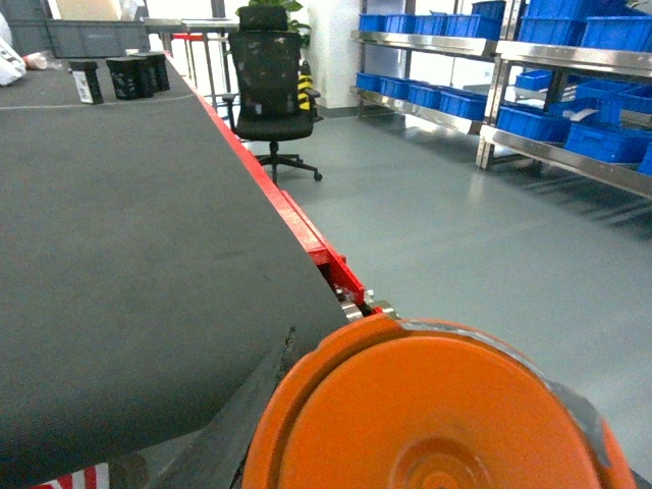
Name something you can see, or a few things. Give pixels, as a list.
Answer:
- black office chair (270, 87)

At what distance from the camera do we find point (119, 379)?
0.38m

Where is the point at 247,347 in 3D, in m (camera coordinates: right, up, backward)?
(-0.088, -0.096, -0.420)

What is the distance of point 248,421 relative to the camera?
73mm

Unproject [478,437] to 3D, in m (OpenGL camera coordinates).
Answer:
(0.026, -0.033, -0.074)

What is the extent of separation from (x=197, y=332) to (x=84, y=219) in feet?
1.20

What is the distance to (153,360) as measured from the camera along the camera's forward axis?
39.4 centimetres

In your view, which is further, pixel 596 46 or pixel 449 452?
pixel 596 46

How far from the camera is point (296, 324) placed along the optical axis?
0.44m

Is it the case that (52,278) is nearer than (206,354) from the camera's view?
No

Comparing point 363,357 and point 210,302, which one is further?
point 210,302

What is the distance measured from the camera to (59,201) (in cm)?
70.9

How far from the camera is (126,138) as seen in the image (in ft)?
3.42

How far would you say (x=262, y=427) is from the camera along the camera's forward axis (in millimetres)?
72

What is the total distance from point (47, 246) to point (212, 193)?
273 millimetres

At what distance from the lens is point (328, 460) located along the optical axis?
0.07 m

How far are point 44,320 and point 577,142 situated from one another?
9.497 ft

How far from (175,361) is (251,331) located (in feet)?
0.26
